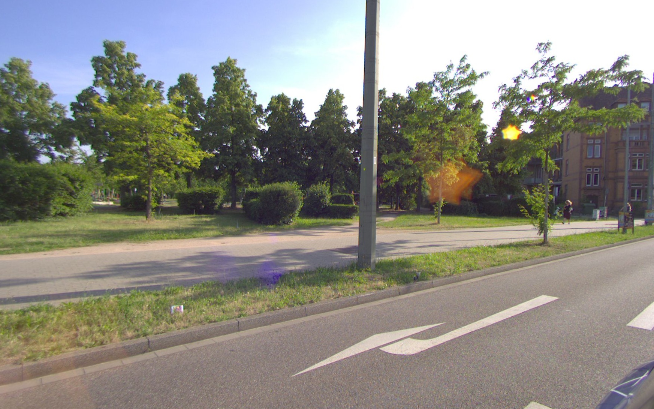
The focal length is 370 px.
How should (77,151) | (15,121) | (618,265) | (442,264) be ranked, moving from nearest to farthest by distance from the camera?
(442,264) → (618,265) → (15,121) → (77,151)

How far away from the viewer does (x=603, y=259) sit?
10.7 meters

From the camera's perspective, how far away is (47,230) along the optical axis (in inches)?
492

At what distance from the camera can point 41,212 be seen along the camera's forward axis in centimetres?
1737

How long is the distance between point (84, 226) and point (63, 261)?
793 cm

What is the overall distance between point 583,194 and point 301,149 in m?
40.2

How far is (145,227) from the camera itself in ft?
49.0

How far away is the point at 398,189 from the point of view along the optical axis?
51.4m

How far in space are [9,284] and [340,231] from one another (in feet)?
37.9

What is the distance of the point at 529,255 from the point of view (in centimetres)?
1031

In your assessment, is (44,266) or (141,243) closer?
(44,266)

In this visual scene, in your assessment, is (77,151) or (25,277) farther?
(77,151)

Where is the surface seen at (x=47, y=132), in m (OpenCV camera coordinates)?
(-25.99, -6.44, 34.42)

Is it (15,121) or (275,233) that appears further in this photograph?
(15,121)

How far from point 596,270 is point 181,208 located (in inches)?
945

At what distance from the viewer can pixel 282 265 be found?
7.97 m

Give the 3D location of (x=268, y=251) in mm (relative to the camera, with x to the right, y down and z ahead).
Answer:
(-1543, 1191, 9709)

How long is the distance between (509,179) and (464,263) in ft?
115

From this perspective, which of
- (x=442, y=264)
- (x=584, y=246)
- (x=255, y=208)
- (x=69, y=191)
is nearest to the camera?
(x=442, y=264)

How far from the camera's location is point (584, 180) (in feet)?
166

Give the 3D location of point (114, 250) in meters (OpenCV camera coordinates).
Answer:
(-5.35, 1.10, 9.30)

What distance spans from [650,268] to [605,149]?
166 feet

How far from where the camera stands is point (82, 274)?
21.5 feet
